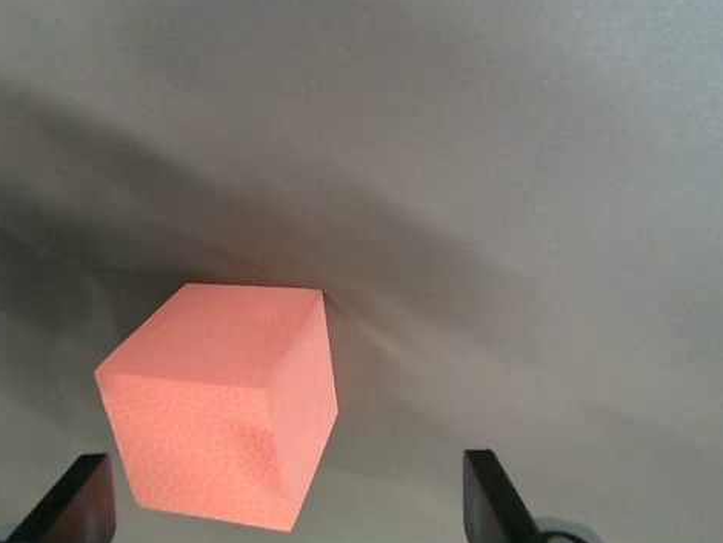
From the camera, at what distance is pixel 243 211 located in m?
0.215

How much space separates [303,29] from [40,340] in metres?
0.193

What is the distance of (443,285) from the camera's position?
0.211 m

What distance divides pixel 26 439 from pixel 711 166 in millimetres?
328

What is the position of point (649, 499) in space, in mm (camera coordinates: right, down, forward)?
(108, 85, 232)

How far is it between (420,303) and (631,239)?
0.072 metres

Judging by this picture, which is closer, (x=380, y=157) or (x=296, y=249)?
(x=380, y=157)

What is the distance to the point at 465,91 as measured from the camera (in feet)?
0.587

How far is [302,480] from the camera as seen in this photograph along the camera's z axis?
202mm

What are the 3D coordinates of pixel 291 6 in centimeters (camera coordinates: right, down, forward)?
(-2.2, -8.1, 17.8)

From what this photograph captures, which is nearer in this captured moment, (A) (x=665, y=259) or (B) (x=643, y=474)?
(A) (x=665, y=259)

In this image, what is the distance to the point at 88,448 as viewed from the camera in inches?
11.70

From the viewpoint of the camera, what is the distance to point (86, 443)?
0.969ft

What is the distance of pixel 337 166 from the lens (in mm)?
199

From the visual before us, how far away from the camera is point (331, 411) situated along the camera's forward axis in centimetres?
23.6

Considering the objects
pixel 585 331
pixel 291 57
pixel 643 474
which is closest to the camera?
pixel 291 57

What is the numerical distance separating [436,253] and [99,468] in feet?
0.399

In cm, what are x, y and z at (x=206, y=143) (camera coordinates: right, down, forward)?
(-5.5, -4.5, 20.6)

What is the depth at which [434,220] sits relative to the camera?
0.200 metres

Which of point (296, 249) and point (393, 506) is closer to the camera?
point (296, 249)

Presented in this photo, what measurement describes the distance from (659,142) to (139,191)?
17.7 cm

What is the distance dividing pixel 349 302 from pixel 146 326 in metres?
0.073

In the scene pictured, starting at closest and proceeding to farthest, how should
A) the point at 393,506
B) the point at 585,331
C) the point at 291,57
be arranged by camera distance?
1. the point at 291,57
2. the point at 585,331
3. the point at 393,506
